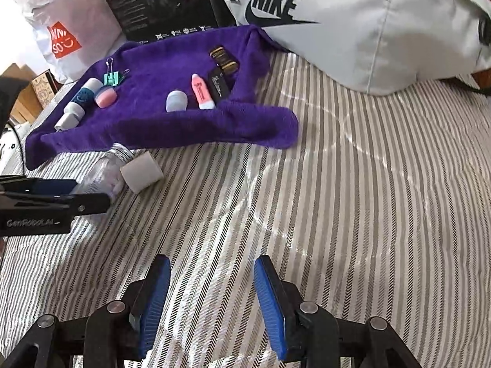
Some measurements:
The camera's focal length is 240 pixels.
Ignore everything else; how wide is the white cap at (143, 171)?
3.2 cm
From the camera's point of view, is the striped bedcover or the white cap at (143, 171) farther away?
The white cap
